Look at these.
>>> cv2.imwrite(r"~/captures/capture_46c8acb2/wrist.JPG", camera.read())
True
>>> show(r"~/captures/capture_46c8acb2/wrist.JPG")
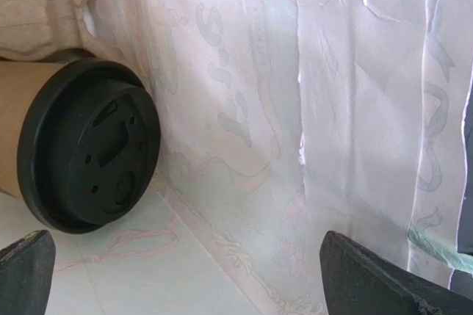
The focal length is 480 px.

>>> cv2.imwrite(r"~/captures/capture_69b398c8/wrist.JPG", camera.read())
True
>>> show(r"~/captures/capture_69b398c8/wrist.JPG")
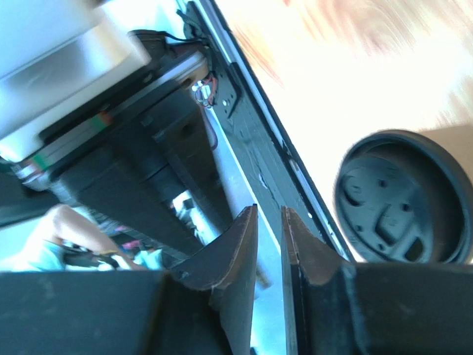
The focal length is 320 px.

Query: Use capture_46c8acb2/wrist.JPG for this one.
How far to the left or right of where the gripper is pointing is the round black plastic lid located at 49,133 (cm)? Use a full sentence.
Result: Measured left/right from the fingertips, the round black plastic lid located at 49,133 sits 6.3 centimeters left.
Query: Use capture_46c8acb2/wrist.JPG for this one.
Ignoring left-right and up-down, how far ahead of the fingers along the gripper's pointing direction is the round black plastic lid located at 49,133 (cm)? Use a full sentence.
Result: The approach-axis offset between the TCP and the round black plastic lid located at 49,133 is 7.2 centimeters.
